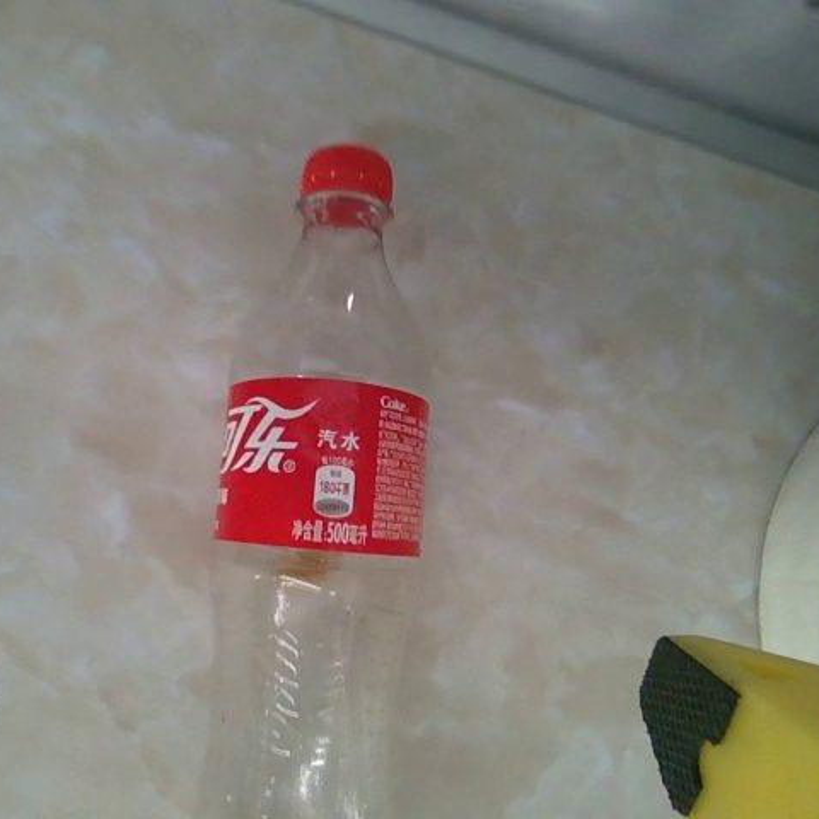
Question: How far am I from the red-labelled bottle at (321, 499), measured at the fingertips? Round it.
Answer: 3 in.

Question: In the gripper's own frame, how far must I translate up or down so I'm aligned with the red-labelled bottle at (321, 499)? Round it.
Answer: Down by 1 in.

